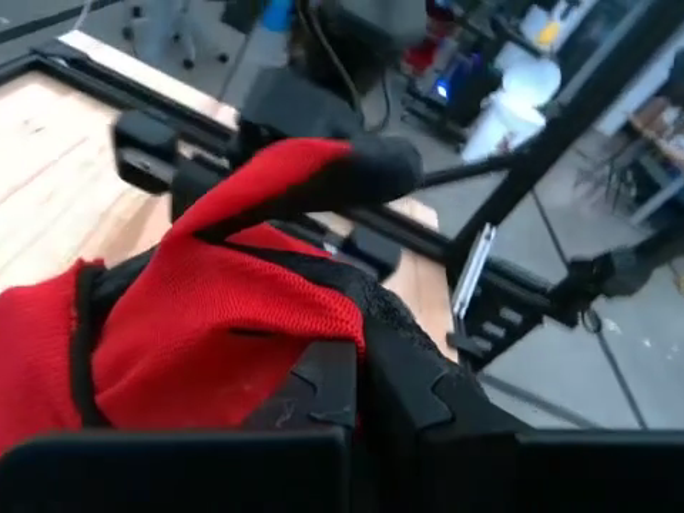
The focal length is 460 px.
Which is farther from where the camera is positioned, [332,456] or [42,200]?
[42,200]

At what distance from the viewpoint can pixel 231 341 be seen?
0.108 m

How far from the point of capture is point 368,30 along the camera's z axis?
9.79 inches

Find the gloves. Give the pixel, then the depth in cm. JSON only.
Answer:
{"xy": [210, 307], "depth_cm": 11.1}

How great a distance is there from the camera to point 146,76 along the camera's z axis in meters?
0.780

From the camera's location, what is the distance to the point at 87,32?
256.4cm

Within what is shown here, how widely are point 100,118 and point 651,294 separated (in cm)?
420.2

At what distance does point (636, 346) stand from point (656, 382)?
0.279 meters

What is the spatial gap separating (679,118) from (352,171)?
5.561 m

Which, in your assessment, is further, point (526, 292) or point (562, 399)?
point (562, 399)

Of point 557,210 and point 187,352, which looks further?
point 557,210

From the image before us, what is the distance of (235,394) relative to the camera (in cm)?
10.9

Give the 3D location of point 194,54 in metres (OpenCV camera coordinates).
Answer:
(-0.983, -1.342, 3.014)

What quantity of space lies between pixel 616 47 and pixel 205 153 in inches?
22.82

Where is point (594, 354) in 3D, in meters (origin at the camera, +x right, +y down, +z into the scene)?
(1.410, 0.547, 2.653)

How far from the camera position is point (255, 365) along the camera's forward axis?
0.109 m

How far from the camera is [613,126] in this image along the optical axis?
493.4cm

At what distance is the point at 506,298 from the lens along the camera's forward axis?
2.786 ft
